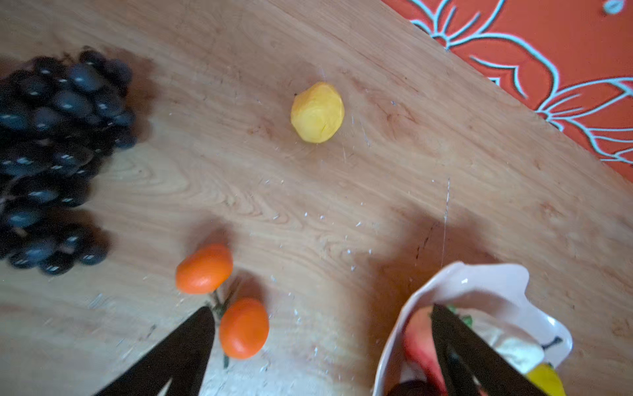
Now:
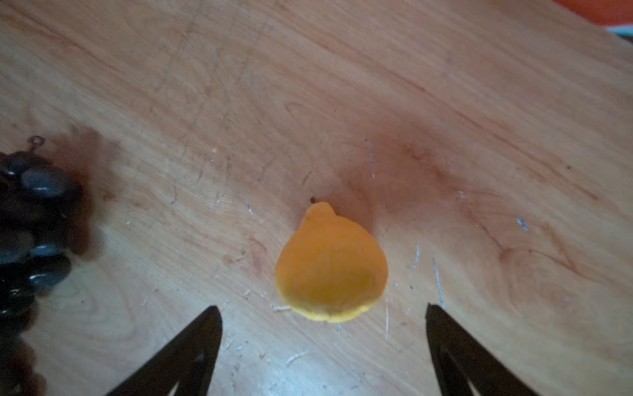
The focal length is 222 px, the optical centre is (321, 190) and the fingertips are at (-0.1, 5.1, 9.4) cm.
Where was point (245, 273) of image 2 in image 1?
[263, 138]
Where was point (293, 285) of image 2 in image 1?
[302, 120]
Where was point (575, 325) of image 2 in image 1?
[418, 144]
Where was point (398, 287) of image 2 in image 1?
[346, 136]
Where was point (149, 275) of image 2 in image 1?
[194, 146]
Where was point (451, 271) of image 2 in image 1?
[368, 126]
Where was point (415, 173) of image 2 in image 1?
[344, 80]
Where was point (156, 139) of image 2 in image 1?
[183, 59]
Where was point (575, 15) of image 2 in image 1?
[398, 13]
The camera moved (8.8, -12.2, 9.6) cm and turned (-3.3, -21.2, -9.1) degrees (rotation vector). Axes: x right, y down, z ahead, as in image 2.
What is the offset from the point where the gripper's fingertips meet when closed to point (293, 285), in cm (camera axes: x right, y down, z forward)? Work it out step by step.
Match in image 1: (302, 120)
Lens distortion: small, but non-square pixels can throw off triangulation
Depth ≈ 9.9 cm
Right of the camera ≈ -1.3 cm
Down from the camera ≈ 4.0 cm
From the fingertips = (right, down, depth) − fingertips = (-1.3, 4.0, 9.9) − (-0.1, 5.1, 9.4) = (-1.2, -1.1, 0.5) cm
Would the fingertips close on that exact spot? maybe
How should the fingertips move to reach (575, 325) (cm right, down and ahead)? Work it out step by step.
Match in image 1: (418, 144)
Lens distortion: small, but non-square pixels can throw off triangulation
Depth ≈ 13.6 cm
Right of the camera ≈ 15.6 cm
Down from the camera ≈ 7.8 cm
From the fingertips = (right, down, depth) − fingertips = (15.6, 7.8, 13.6) − (-0.1, 5.1, 9.4) = (15.7, 2.7, 4.2) cm
Would the fingertips close on that exact spot? no
